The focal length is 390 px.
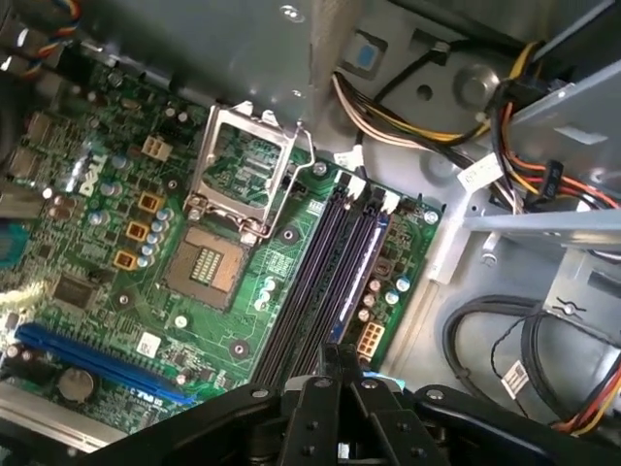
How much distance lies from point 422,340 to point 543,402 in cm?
8.3

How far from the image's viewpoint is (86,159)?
22.5cm

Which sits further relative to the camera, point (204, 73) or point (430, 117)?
point (430, 117)

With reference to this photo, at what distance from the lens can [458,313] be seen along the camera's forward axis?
238 mm

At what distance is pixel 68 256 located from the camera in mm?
227

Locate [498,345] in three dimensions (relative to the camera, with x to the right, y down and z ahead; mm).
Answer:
(120, 69, 245)

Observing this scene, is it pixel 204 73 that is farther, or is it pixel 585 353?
pixel 585 353

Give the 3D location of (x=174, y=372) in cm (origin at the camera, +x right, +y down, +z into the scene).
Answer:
(-8.3, 8.1, 23.0)

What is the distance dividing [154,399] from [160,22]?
202mm

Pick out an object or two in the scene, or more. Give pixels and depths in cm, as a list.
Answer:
- green motherboard (107,243): 22.7 cm
- open CPU socket (209,262): 22.7 cm
- ram (356,264): 22.3 cm

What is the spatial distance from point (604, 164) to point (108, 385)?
0.300 meters

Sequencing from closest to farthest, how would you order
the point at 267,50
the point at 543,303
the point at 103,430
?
the point at 267,50, the point at 543,303, the point at 103,430

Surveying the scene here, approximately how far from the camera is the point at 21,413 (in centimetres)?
21.5

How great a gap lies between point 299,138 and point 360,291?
0.091 m

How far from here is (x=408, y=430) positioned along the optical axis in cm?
8.6

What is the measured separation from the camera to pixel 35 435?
8.75 inches

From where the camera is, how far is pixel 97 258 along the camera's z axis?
0.227 metres

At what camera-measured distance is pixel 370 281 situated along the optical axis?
22.0 centimetres
